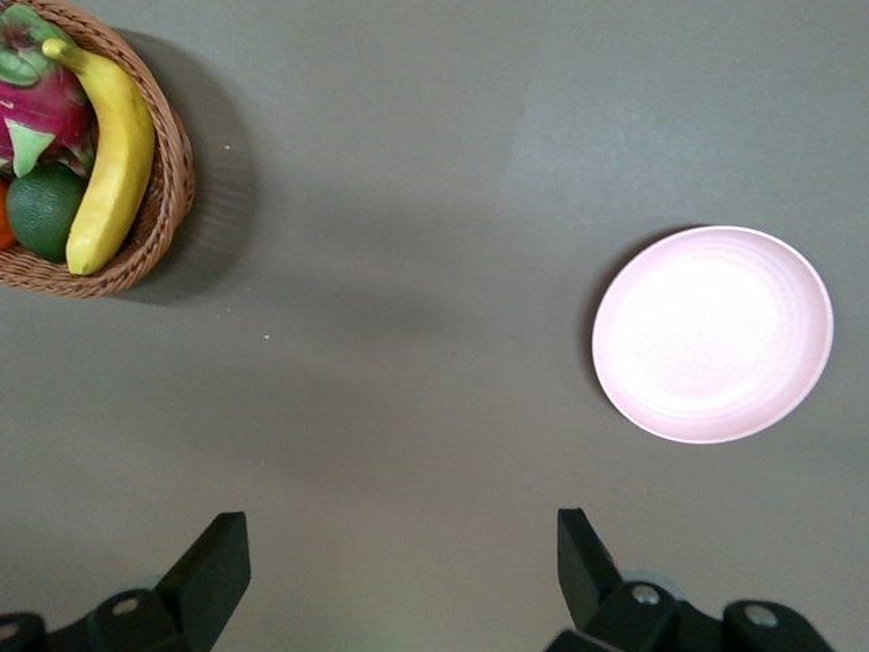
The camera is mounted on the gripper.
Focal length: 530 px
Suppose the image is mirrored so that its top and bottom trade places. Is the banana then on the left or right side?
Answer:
left
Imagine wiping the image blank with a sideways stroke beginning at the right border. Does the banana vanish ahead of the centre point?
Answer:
no
